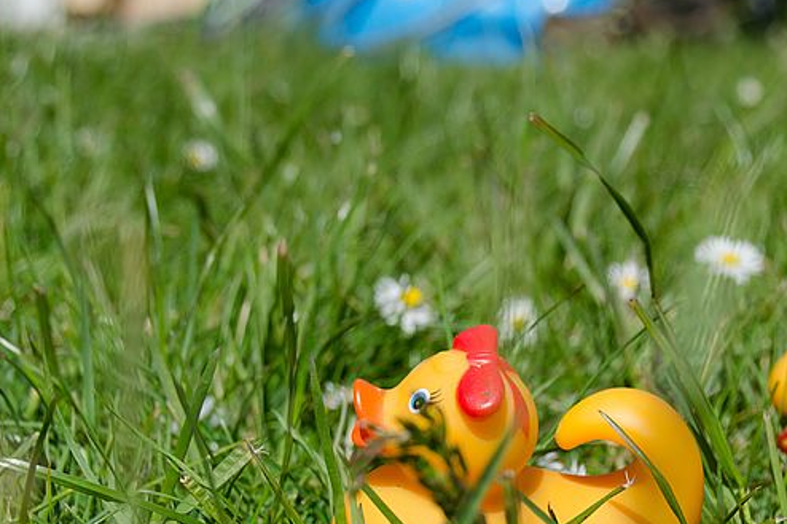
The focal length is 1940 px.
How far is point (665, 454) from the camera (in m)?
0.395
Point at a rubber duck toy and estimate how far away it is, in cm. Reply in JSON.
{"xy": [561, 494], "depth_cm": 40.4}
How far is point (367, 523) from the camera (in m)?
0.401
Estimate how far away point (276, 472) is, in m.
0.442
